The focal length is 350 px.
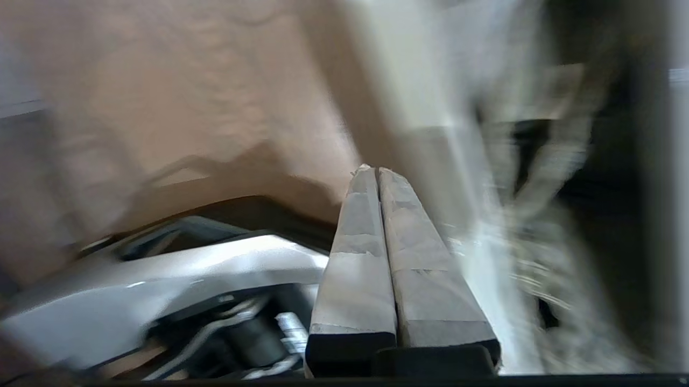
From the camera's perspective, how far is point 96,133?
2.421ft

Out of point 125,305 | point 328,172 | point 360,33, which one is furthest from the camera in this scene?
point 328,172

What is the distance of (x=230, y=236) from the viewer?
1.847 ft

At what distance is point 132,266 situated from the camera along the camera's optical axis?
0.57m

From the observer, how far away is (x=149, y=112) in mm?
724

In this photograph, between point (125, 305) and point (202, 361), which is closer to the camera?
point (125, 305)

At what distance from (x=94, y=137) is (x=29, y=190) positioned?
0.701 ft

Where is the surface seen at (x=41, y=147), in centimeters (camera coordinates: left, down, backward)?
(66.1, -11.3, -74.6)

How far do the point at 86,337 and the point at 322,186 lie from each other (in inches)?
20.80

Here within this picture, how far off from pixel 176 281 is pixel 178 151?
316mm

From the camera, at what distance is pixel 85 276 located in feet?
1.95

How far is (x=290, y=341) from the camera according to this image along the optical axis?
2.122 feet

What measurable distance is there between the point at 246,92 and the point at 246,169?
0.17m

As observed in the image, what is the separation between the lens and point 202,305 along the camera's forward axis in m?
0.62

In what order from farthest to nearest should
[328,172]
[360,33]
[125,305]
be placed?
1. [328,172]
2. [360,33]
3. [125,305]

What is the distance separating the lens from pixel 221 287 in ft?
1.89

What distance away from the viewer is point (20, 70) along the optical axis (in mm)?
687

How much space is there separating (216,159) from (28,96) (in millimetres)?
375

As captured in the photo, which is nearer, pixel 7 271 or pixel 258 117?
pixel 258 117

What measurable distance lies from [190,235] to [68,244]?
499 mm

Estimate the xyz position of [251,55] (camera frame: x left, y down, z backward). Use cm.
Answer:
(18.9, -28.4, -68.8)

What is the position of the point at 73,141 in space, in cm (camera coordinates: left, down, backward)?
(58.9, -12.5, -74.3)

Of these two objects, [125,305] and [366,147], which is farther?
[366,147]
